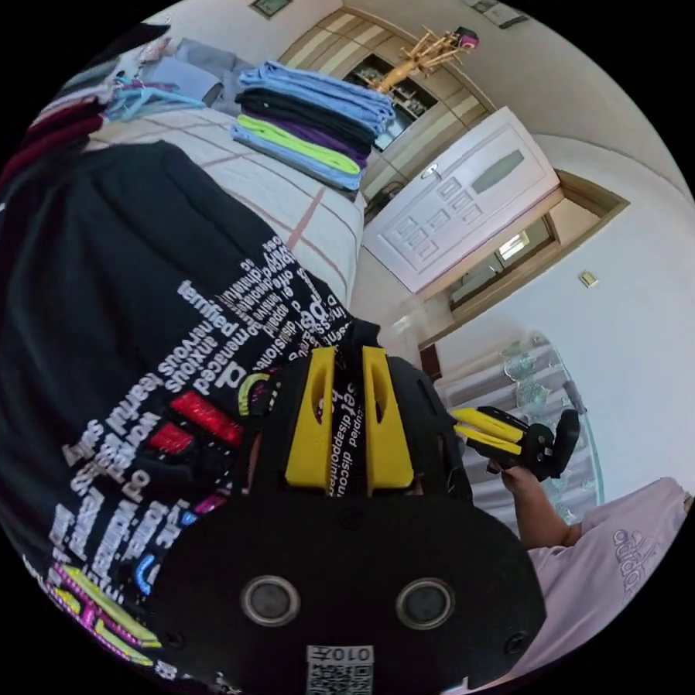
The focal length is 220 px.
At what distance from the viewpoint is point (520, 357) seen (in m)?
1.03

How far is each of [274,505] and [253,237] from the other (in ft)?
0.85

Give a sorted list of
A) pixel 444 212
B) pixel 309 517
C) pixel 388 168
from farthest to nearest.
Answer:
pixel 388 168
pixel 444 212
pixel 309 517

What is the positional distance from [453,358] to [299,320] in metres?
1.67

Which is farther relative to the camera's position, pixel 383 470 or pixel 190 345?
pixel 190 345

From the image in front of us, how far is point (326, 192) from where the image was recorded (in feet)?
1.84

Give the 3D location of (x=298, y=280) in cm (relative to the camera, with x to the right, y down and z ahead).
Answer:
(-5.8, -8.0, 24.6)

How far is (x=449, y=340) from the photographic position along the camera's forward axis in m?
1.81

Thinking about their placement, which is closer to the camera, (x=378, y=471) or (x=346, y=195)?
(x=378, y=471)

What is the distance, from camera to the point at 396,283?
269.6 cm

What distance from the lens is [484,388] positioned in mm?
1155

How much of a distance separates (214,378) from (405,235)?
2.68 metres

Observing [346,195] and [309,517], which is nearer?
[309,517]

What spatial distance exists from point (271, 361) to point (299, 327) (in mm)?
59

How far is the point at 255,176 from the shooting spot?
0.36 metres

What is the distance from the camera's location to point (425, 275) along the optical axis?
2.64m

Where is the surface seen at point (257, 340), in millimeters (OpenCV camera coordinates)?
(-79, -6, 181)

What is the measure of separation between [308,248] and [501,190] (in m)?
2.66

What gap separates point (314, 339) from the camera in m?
0.24

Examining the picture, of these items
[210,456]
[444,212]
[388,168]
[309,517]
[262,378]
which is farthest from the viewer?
[388,168]

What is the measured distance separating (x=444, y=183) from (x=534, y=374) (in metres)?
2.05

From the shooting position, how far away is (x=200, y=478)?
10.3 cm

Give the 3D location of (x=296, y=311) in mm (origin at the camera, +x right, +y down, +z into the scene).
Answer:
(-56, -40, 235)
